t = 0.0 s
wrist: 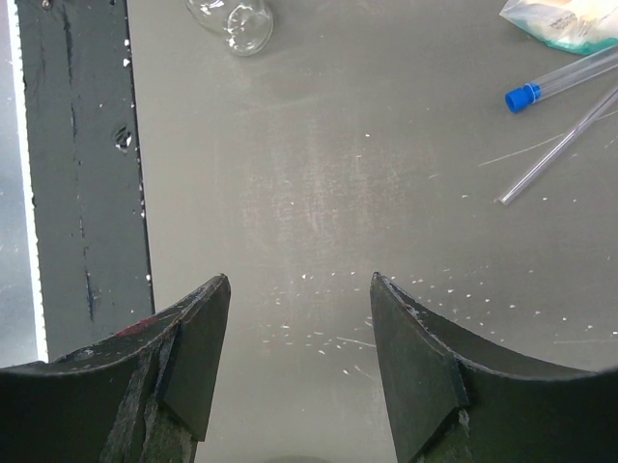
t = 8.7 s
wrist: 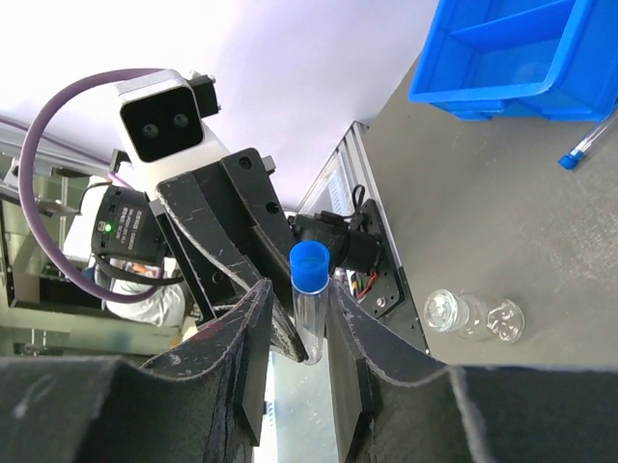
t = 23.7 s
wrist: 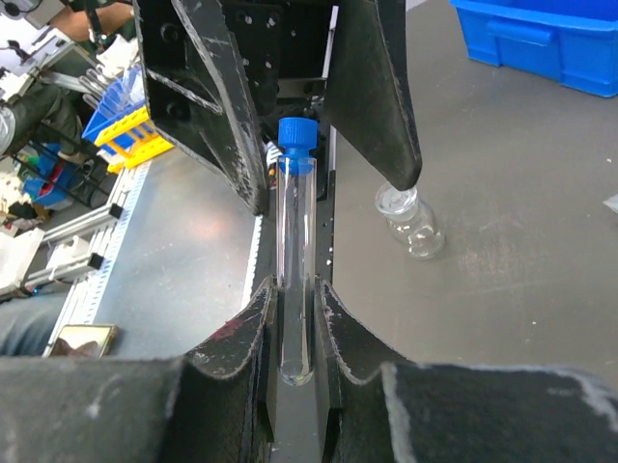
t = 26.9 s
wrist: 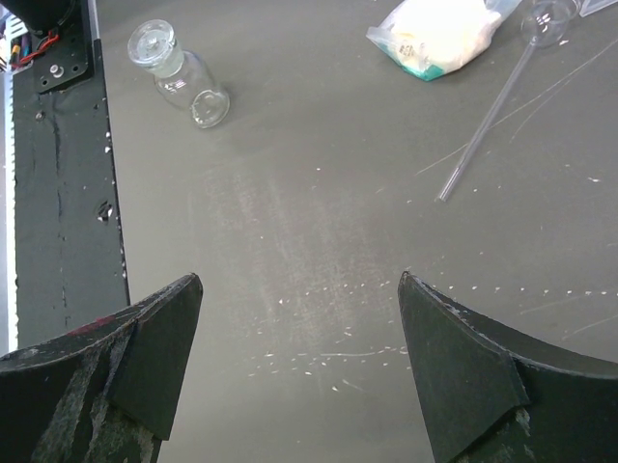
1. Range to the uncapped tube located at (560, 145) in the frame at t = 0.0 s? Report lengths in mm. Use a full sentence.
The camera is 236 mm from the uncapped tube located at (560, 145) in the frame at t = 0.0 s.
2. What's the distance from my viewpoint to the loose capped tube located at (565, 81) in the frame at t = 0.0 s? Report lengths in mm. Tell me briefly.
234 mm, roughly.
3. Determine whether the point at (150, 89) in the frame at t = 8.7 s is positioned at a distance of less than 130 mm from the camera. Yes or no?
no
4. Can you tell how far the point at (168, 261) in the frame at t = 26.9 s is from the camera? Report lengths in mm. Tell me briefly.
That's 328 mm.
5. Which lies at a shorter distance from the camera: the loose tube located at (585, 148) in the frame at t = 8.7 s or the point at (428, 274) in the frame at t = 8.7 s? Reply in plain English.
Going with the loose tube located at (585, 148) in the frame at t = 8.7 s.
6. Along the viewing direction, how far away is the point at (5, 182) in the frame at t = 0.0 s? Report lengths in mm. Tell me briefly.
It's 356 mm away.
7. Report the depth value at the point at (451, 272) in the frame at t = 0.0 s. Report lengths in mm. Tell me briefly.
Around 253 mm.
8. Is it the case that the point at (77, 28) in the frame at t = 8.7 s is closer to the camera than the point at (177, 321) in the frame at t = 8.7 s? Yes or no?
yes
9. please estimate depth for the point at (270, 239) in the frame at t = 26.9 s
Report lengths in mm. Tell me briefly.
The depth is 309 mm.
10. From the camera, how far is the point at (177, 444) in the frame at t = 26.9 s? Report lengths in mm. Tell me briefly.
288 mm.
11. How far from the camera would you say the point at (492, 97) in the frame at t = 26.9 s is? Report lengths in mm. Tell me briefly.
Maybe 291 mm.
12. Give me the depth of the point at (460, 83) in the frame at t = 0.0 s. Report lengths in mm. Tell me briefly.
Maybe 251 mm.
